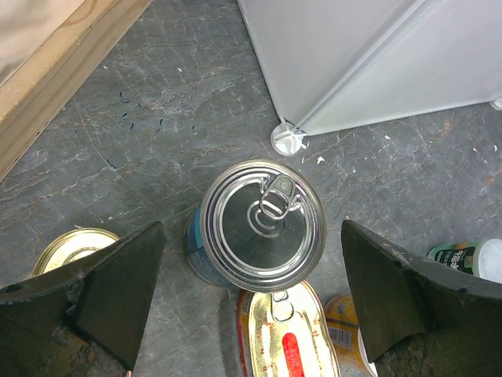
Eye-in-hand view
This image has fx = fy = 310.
1. Which statement about distance from the camera is true: the green-label white-lidded can at 478,258 is nearer or the floor can at 255,236 is nearer?
The floor can is nearer.
2. Counting items across the picture from one side, which side, left or right, should you count from for the floor can at 255,236 to be counted before the orange can at 340,316?
Left.
3. From the viewpoint of someone facing the lens, which side is the floor can at 255,236 on when compared to the green-label white-lidded can at 478,258, left or right?
Right.
4. A point further along the ray from the green-label white-lidded can at 478,258 past the orange can at 340,316 lies on which side of the orange can at 340,316, right or left?
Left.
5. Would a depth camera at this viewpoint give the floor can at 255,236 a lesser depth reading than the green-label white-lidded can at 478,258?
Yes.
